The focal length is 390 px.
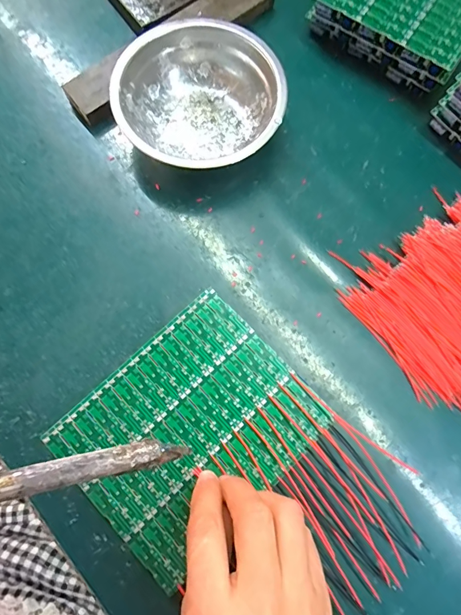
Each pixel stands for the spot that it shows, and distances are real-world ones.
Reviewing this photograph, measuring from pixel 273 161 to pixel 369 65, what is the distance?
128mm

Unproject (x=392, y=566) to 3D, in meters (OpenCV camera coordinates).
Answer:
(0.104, 0.166, 0.252)

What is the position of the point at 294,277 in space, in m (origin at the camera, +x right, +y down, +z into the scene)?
(0.049, -0.023, 0.298)

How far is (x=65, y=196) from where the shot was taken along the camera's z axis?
12.31 inches

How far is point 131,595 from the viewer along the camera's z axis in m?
0.246

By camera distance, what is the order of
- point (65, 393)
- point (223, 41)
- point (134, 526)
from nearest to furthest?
point (134, 526) → point (65, 393) → point (223, 41)

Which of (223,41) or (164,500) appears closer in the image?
(164,500)

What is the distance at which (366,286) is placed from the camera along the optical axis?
0.296m

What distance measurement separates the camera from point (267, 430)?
0.854 feet

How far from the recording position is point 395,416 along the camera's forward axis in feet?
0.908

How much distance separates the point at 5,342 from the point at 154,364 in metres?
0.111

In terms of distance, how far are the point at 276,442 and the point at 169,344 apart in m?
0.098

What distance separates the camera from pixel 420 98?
33.7 cm

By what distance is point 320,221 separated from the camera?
312 mm

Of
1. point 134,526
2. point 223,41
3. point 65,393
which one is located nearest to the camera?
point 134,526

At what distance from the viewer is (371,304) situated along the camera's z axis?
0.293m

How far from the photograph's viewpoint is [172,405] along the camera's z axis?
263mm

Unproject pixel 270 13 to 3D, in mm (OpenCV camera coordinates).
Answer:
(37, -267, 357)

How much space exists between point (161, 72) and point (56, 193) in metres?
0.132

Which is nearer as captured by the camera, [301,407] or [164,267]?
[301,407]

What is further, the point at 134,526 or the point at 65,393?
the point at 65,393

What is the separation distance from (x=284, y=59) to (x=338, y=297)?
0.218 meters

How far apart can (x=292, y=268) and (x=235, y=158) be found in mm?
91
